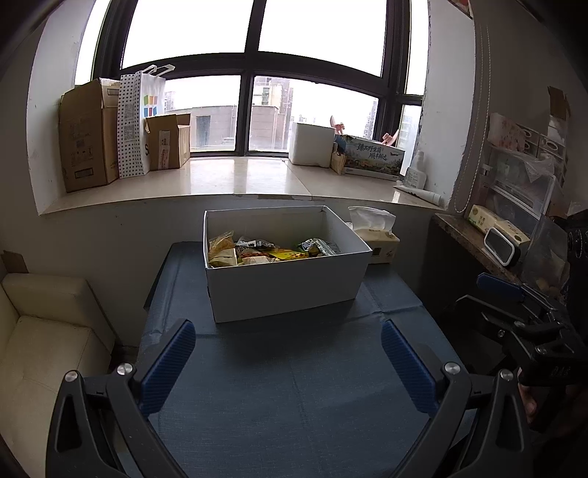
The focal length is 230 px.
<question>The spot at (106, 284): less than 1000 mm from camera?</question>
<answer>Yep.</answer>
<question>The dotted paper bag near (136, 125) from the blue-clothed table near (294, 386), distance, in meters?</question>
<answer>0.874 m.</answer>
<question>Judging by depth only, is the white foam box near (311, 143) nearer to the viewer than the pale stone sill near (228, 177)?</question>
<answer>Nope.</answer>
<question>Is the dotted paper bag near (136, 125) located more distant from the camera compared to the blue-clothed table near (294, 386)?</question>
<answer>Yep.</answer>
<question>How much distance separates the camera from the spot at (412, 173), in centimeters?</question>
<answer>80.2 cm.</answer>
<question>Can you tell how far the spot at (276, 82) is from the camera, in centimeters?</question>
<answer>83.2 cm.</answer>
